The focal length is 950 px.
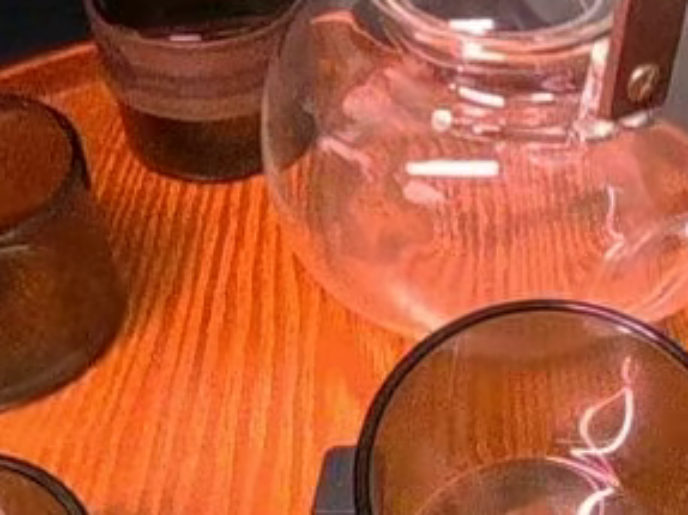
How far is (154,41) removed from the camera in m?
0.297

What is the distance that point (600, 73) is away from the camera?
0.214m

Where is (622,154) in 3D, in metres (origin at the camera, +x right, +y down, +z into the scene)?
(0.069, -0.025, 0.226)

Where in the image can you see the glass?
(552, 420)

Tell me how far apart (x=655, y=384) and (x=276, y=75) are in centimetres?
14.6

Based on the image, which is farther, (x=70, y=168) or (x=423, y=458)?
(x=70, y=168)

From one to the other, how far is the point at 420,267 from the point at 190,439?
76 millimetres

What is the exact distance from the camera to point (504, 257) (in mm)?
241

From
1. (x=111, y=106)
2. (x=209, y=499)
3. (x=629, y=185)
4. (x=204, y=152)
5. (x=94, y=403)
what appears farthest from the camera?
(x=111, y=106)

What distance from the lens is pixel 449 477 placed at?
20.4 cm

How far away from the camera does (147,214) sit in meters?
0.329

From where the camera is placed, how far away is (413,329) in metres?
0.268

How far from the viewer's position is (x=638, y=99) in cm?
21.3

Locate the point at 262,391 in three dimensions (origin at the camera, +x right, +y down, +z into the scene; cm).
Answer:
(-2.1, 3.7, 27.3)

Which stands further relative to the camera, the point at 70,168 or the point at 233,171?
the point at 233,171

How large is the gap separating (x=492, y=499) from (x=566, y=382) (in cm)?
3.2

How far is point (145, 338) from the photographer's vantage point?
0.950 ft

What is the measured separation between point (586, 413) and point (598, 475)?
0.63 inches
